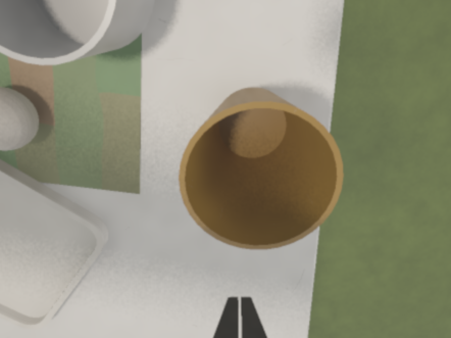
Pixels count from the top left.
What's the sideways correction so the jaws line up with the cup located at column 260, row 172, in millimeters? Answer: My estimate is 16 millimeters right.
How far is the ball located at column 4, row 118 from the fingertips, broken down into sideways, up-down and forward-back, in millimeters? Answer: The ball located at column 4, row 118 is 149 millimeters left, 51 millimeters up and 106 millimeters forward.
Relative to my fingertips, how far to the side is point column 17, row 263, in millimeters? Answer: Roughly 203 millimeters left for point column 17, row 263.
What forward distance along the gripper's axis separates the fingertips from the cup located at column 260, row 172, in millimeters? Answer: Still 120 millimeters.
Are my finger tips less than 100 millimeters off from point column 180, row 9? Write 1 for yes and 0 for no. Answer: 0
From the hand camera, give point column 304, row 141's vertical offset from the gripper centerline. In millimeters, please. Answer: Move 40 millimeters up.
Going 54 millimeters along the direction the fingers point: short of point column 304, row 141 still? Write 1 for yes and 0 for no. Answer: 1
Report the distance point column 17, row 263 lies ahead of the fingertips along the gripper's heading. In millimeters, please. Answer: About 146 millimeters.
